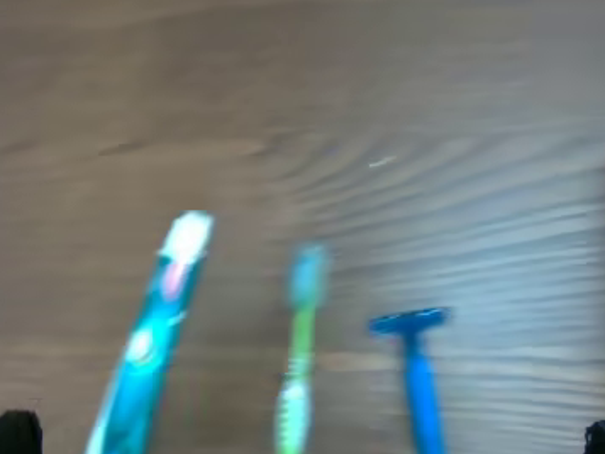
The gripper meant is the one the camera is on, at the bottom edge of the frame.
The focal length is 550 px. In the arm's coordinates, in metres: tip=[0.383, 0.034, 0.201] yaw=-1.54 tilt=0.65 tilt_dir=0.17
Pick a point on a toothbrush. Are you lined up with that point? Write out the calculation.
Toothbrush: at (300, 361)
Where the gripper would land, going straight down: (355, 379)
Offset right in the image ~ -0.030 m
Offset up in the image ~ 0.010 m
Image right, in the arm's axes = (cos(yaw), sin(yaw)) = (cos(-1.54), sin(-1.54)) = (0.031, -1.000)
Image up, in the arm's axes = (-sin(yaw), cos(yaw)) = (1.000, 0.031)
Move = offset right * image right + offset up * image up = -0.030 * (0.031, -1.000) + 0.010 * (1.000, 0.031) = (0.009, 0.030) m
Target = tip + move = (0.383, 0.034) + (0.009, 0.030) = (0.392, 0.064) m
Length of the move = sqrt(0.009**2 + 0.030**2) = 0.031 m
Lined up (within 0.02 m)? 0.031 >= 0.02, so no
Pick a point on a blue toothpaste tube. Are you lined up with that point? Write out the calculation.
Blue toothpaste tube: at (148, 346)
Where the gripper would land, going straight down: (355, 379)
Offset right in the image ~ -0.112 m
Offset up in the image ~ 0.016 m
Image right, in the arm's axes = (cos(yaw), sin(yaw)) = (cos(-1.54), sin(-1.54)) = (0.031, -1.000)
Image up, in the arm's axes = (-sin(yaw), cos(yaw)) = (1.000, 0.031)
Move = offset right * image right + offset up * image up = -0.112 * (0.031, -1.000) + 0.016 * (1.000, 0.031) = (0.013, 0.112) m
Target = tip + move = (0.383, 0.034) + (0.013, 0.112) = (0.396, 0.146) m
Length of the move = sqrt(0.013**2 + 0.112**2) = 0.113 m
Lined up (within 0.02 m)? 0.113 >= 0.02, so no
